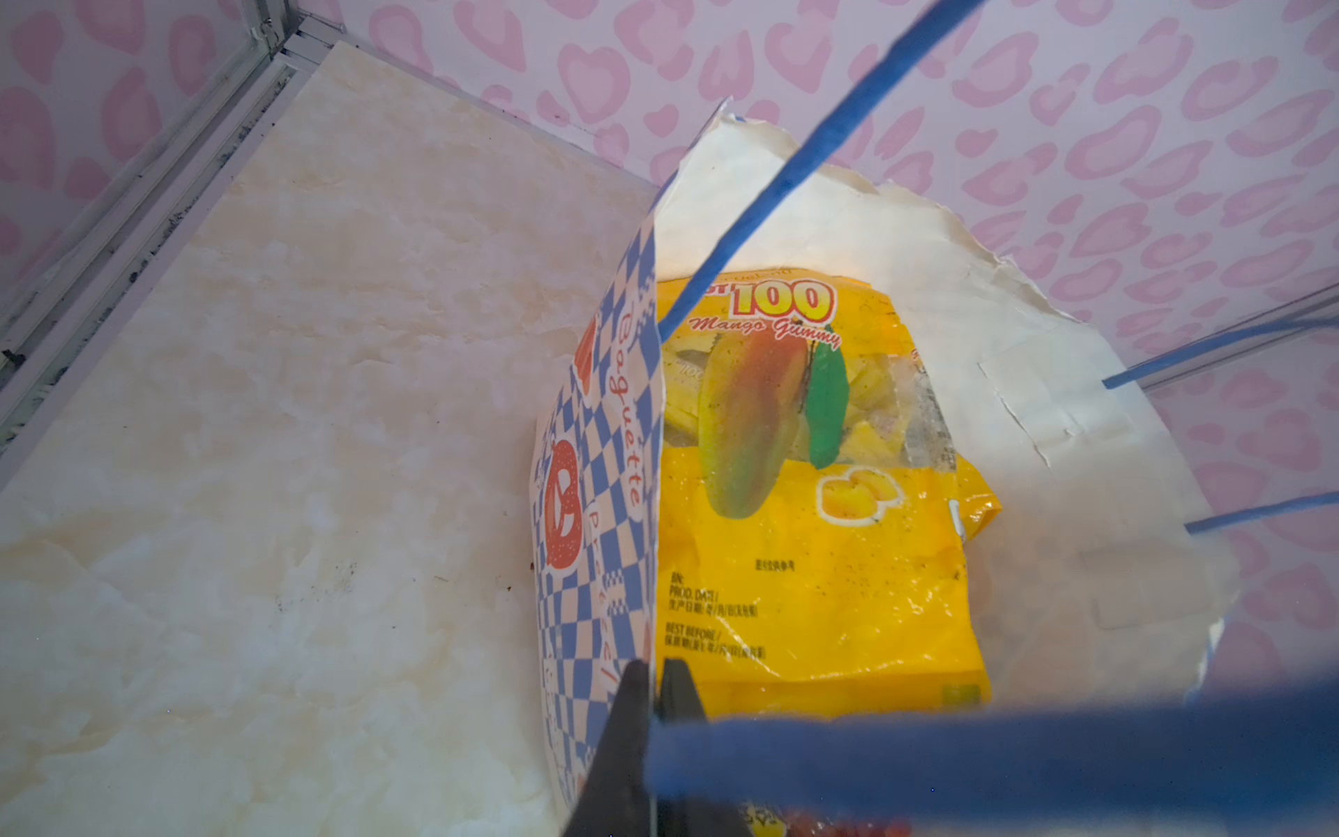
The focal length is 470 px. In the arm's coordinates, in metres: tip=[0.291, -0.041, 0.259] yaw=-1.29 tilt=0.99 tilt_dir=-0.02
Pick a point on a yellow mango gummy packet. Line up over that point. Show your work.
Yellow mango gummy packet: at (825, 501)
Spot straight below the gripper: (650, 688)
Error right in the image ≈ 0.081 m
Error up in the image ≈ 0.053 m
Image right, in the arm's axes = (cos(yaw), sin(yaw)) = (cos(-1.29), sin(-1.29)) = (0.277, -0.961)
Image up, in the arm's axes = (-sin(yaw), cos(yaw)) = (0.961, 0.277)
Move = error right · image right + error up · image up = 0.081 · (0.277, -0.961) + 0.053 · (0.961, 0.277) = (0.073, -0.063) m
New position = tip + move = (0.291, -0.041) + (0.073, -0.063) = (0.364, -0.104) m
Distance to move = √(0.073² + (-0.063)²) = 0.096 m
Already lined up (within 0.02 m)? 0.096 ≥ 0.02, so no
